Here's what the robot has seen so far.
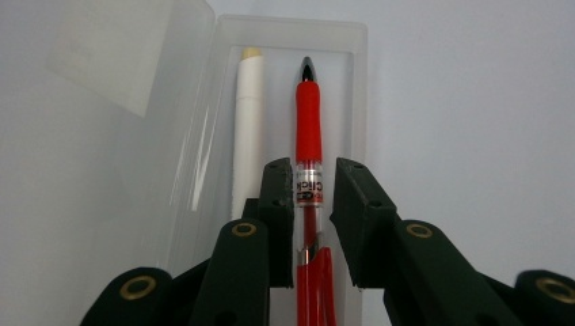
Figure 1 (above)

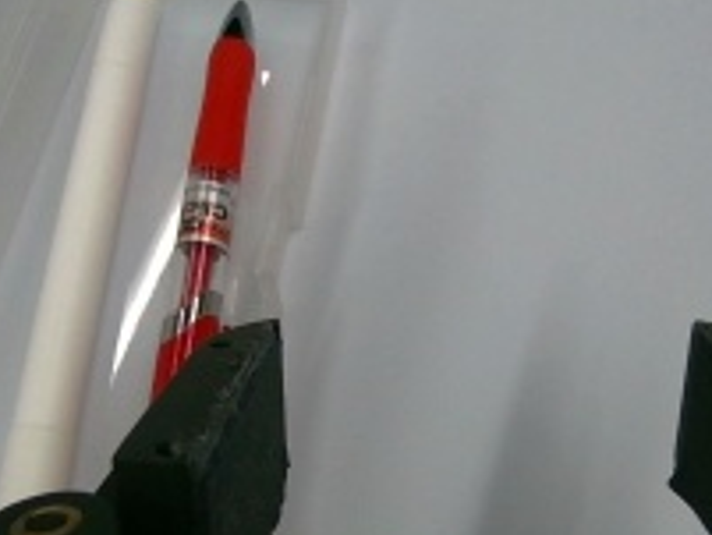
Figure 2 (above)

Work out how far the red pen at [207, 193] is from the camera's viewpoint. Approx. 18 cm.
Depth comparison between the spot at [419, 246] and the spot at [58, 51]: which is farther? The spot at [58, 51].
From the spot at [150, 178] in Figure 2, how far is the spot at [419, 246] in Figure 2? Approx. 7 cm.
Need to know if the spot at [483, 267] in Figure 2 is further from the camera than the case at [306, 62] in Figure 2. No.
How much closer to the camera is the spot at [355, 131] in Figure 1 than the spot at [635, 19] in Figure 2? 6 cm.
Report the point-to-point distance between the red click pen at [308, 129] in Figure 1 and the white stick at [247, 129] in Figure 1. Approx. 3 cm.
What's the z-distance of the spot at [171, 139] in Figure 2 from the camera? Approx. 20 cm.
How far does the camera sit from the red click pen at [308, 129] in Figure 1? Approx. 12 cm.
